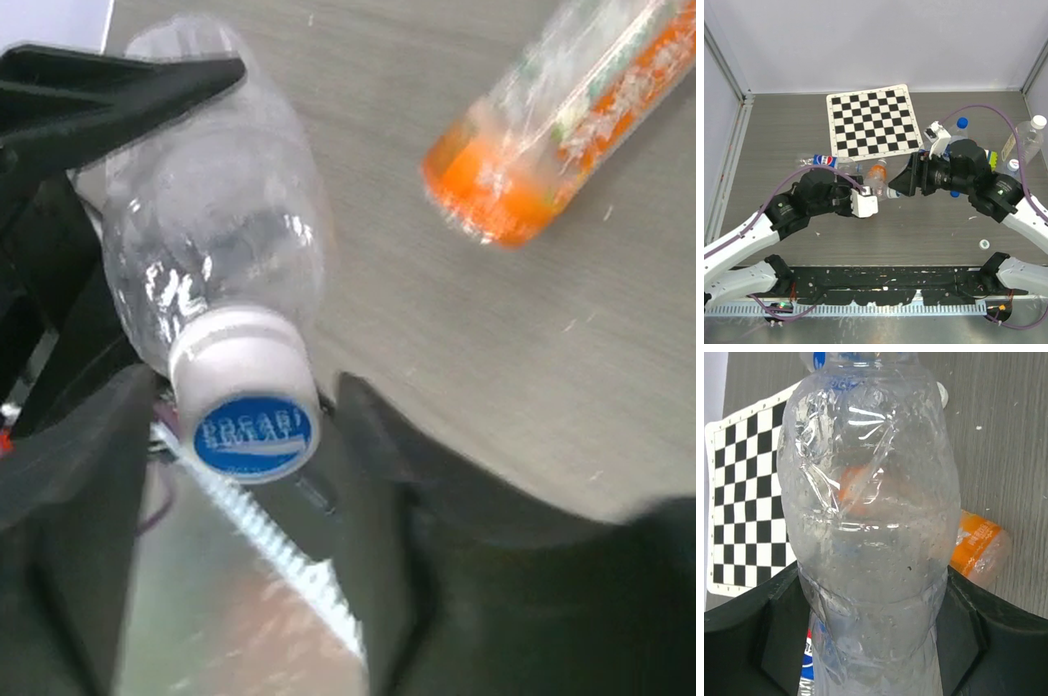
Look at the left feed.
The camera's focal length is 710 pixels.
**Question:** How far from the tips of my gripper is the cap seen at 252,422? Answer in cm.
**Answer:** 1.1 cm

